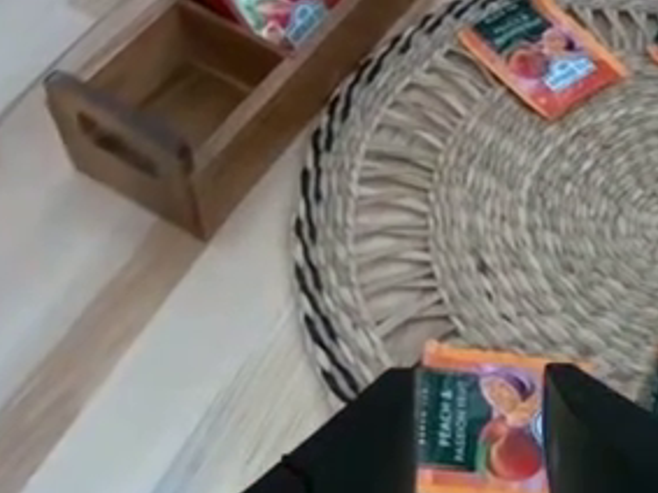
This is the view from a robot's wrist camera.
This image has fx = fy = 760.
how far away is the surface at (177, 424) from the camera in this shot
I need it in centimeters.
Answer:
Roughly 31.1 cm.
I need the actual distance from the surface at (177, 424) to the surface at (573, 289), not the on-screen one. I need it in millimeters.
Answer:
Roughly 186 mm.
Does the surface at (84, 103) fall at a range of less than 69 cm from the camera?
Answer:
Yes.
